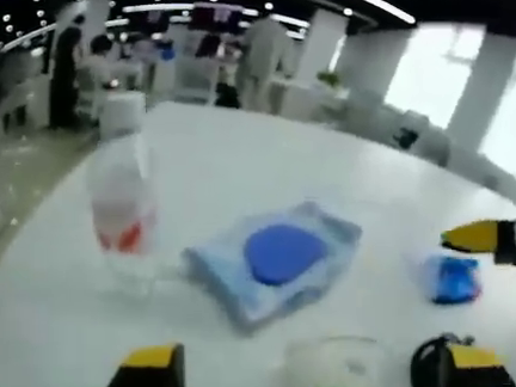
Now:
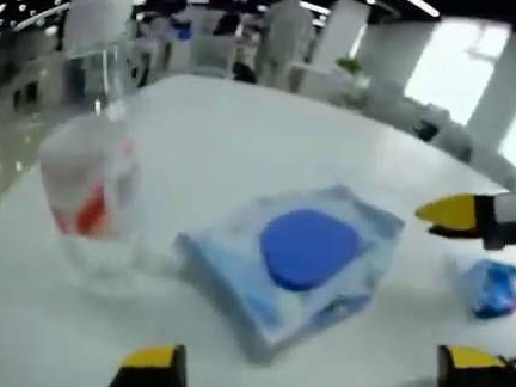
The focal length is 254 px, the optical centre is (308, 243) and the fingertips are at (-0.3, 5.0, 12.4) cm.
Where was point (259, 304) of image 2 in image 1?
[244, 295]
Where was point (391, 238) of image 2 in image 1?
[349, 243]
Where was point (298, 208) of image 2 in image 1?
[274, 223]
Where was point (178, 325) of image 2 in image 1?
[184, 314]
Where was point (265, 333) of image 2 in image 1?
[248, 314]
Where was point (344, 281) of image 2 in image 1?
[310, 276]
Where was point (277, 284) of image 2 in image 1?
[258, 281]
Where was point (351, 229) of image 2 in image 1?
[317, 238]
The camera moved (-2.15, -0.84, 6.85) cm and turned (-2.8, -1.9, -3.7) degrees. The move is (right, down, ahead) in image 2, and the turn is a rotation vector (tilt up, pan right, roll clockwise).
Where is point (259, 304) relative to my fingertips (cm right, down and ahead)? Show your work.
In image 1: (244, 295)
Lens distortion: small
With the camera's turn undone = (244, 295) rotated by (2.8, 1.9, 3.7) degrees = (251, 278)
Shift in y = 278 − 304 = -26 px
Pixels from centre = 278 − 243 = 35 px
Depth = (focal length × move down − pixels from centre × move ahead) / shift = (254 × (-0.84) − 35 × 6.85) / (-26) = (-213.36 − 239.75) / (-26) = -453.11 / (-26) = 17.4 cm
Right of the camera ≈ -3.5 cm
Down from the camera ≈ 4.3 cm
Offset = (right, down, depth) − fingertips = (-3.5, 4.3, 17.4) − (-0.3, 5.0, 12.4) = (-3.2, -0.7, 5.0) cm
Between the fingers? no
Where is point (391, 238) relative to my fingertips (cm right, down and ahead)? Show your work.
In image 1: (349, 243)
Lens distortion: too large to triangulate
Depth by eye ≈ 26.9 cm
Right of the camera ≈ 9.0 cm
Down from the camera ≈ -0.6 cm
Offset = (right, down, depth) − fingertips = (9.0, -0.6, 26.9) − (-0.3, 5.0, 12.4) = (9.3, -5.6, 14.5) cm
Between the fingers? no
